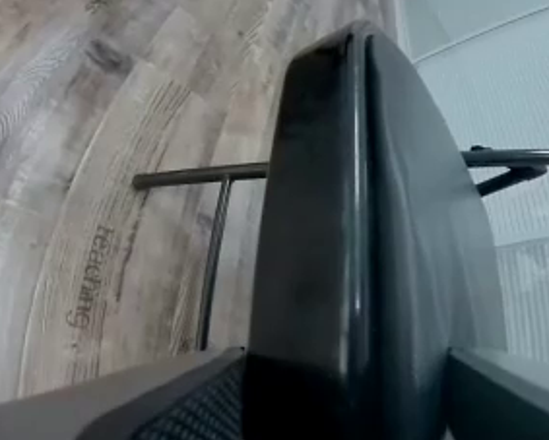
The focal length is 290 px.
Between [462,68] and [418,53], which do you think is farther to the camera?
[418,53]

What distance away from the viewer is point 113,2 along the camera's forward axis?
0.46m

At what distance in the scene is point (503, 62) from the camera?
0.92 m

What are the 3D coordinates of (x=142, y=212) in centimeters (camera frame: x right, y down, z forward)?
(-20.8, -1.1, 46.2)

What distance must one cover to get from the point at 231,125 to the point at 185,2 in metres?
0.30

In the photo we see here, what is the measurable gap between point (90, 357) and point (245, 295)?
27.4 centimetres

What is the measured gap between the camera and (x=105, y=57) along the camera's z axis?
1.476ft

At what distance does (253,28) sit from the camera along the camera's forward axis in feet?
2.29

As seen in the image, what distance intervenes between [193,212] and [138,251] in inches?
4.49

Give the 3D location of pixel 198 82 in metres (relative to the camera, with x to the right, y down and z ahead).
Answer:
(-0.161, -0.274, 0.569)

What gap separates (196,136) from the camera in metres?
0.55

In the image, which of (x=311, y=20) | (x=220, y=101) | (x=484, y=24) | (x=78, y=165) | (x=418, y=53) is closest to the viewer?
(x=78, y=165)

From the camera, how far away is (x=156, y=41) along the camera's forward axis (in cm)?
51.6

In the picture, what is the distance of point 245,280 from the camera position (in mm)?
557

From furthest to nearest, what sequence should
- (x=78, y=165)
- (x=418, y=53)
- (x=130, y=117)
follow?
(x=418, y=53) → (x=130, y=117) → (x=78, y=165)

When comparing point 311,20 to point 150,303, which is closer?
point 150,303

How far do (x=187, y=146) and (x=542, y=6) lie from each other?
5.338 ft

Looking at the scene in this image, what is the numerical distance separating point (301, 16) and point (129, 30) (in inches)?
24.06

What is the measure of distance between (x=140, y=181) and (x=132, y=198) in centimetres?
2.9

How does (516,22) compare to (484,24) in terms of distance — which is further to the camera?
(484,24)

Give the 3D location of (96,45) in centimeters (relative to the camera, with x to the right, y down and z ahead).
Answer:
(-31.7, -28.7, 43.8)

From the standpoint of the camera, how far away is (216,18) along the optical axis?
0.62 meters

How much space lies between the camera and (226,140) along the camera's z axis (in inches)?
23.25
